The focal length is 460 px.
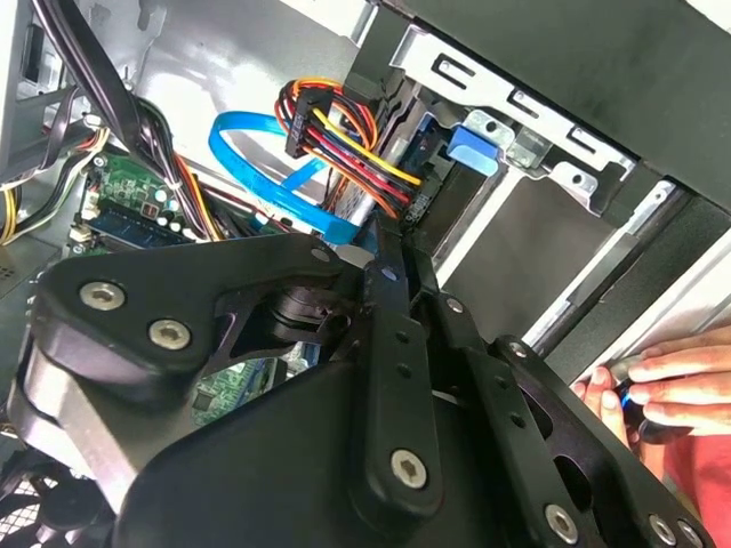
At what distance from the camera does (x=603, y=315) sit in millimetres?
162

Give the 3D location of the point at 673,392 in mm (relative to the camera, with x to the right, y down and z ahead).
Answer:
(243, 94, 352)

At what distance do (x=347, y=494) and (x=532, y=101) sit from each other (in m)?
0.117

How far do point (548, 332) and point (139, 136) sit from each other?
0.670 ft

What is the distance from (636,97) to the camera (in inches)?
4.94

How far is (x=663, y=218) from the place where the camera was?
0.147 m

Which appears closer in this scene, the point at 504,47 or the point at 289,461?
the point at 289,461

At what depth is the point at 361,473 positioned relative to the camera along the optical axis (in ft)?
0.199

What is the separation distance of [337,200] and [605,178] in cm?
13.3

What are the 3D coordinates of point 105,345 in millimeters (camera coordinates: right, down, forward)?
(-36, 10, 63)

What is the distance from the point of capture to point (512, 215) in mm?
269

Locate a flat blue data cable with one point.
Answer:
(243, 164)

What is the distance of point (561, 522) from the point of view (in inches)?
2.57

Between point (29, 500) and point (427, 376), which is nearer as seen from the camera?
point (427, 376)

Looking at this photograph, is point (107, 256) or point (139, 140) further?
point (139, 140)

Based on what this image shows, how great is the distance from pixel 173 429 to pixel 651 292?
158 mm

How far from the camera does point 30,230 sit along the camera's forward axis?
32.8 centimetres

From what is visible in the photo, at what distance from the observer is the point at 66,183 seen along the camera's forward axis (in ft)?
0.976
